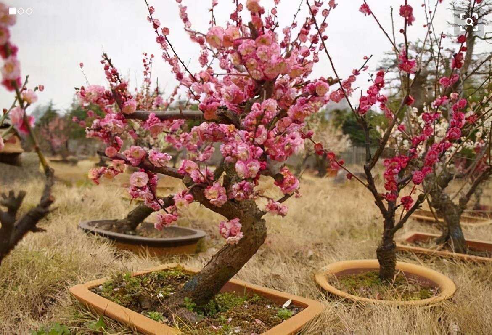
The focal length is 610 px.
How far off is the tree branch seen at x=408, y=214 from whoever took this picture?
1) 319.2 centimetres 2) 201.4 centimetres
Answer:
2
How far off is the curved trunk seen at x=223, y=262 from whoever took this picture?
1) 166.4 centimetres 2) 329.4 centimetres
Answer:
1
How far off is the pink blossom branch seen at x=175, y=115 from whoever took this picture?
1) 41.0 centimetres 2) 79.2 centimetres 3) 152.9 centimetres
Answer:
3
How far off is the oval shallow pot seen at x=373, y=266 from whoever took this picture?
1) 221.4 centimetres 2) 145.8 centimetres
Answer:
1
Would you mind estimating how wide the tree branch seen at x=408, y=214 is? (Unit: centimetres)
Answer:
1.5 centimetres
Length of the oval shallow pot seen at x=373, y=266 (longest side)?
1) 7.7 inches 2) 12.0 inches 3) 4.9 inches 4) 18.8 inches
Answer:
4
